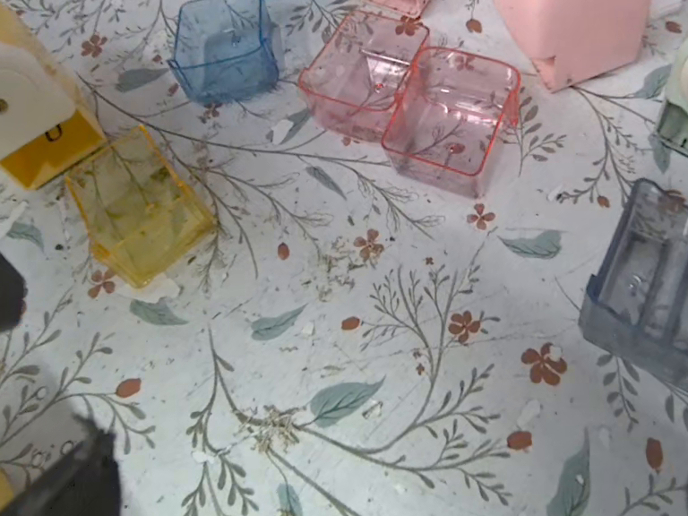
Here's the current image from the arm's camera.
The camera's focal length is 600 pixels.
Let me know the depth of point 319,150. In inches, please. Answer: Close to 12.7 in.
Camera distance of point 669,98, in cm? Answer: About 23.8 cm from the camera.
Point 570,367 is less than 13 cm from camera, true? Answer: No.
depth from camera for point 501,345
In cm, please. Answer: The camera is 25.9 cm from point 501,345.
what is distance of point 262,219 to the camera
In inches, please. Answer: It's about 12.3 in away.
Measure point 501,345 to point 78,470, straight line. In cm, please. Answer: 19.2 cm or so.
